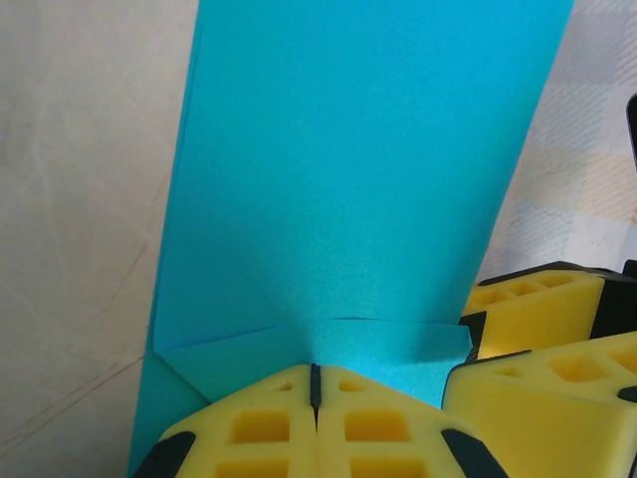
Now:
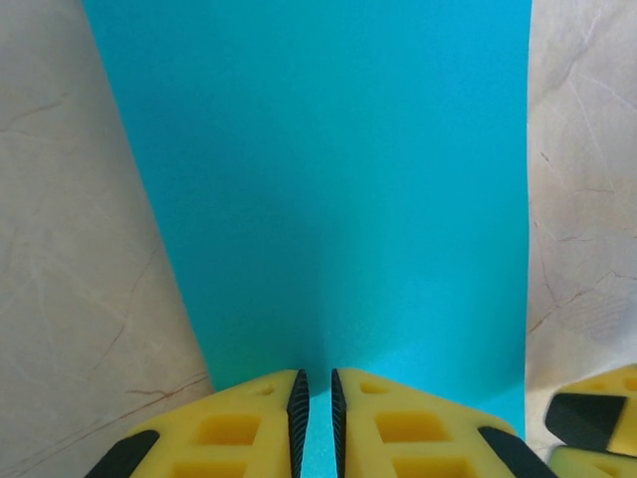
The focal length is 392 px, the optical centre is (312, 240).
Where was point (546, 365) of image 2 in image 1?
hidden
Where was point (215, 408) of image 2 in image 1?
moved
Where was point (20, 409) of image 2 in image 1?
[22, 354]
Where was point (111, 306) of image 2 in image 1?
[132, 217]
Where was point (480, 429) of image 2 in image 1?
on the gripper
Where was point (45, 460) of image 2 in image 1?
[54, 418]
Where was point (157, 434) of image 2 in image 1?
on the gripper
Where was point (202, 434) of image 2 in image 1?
on the gripper
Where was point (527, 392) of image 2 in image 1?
hidden
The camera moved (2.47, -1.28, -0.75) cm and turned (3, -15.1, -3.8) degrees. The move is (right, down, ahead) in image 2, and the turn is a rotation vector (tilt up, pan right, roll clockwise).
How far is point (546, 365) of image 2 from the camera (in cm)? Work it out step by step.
Same point in image 1: hidden, so can't triangulate
Depth by eye ≈ 15.2 cm
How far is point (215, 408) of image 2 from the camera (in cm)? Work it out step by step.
Same point in image 1: it moved, so can't triangulate
Depth by eye ≈ 7.0 cm
